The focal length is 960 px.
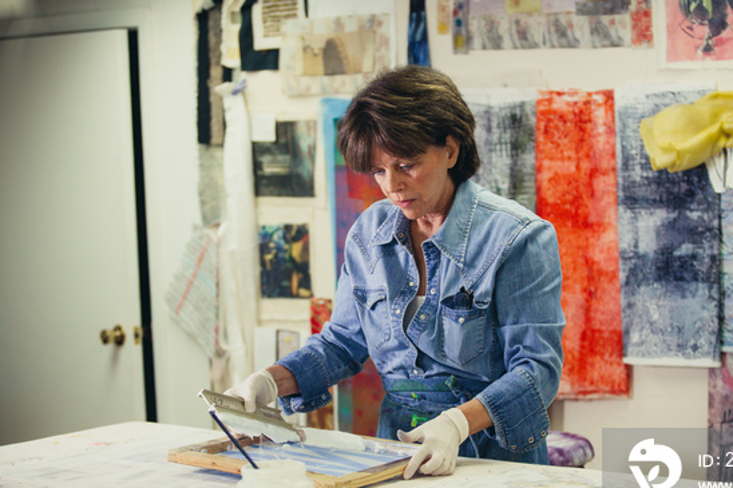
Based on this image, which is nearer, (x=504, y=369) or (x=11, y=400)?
(x=504, y=369)

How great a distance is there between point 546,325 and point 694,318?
129 centimetres

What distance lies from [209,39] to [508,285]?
2.27 meters

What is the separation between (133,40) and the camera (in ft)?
13.3

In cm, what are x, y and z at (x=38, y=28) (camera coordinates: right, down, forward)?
(-143, -94, 423)

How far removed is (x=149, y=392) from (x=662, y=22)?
2.51 meters

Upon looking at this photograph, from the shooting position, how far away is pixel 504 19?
3296mm

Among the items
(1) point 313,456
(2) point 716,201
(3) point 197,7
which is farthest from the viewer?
(3) point 197,7

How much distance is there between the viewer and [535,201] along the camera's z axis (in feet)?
10.6

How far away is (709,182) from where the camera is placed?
2994mm

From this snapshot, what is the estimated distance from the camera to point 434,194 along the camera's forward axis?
2079 millimetres

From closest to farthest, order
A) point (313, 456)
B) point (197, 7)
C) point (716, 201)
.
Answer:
point (313, 456) → point (716, 201) → point (197, 7)

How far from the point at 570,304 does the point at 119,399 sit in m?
1.96

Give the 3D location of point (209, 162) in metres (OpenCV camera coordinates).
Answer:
(-0.63, -0.33, 3.89)

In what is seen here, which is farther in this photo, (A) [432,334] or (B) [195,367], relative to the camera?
(B) [195,367]

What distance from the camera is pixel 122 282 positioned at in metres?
4.02

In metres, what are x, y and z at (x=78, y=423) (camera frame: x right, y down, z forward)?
(-1.24, 0.77, 4.12)

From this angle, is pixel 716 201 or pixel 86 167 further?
pixel 86 167

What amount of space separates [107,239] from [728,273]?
2.46m

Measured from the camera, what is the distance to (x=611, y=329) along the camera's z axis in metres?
3.15

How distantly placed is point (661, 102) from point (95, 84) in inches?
90.7

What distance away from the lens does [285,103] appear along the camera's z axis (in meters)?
3.73

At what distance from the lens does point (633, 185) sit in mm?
3101
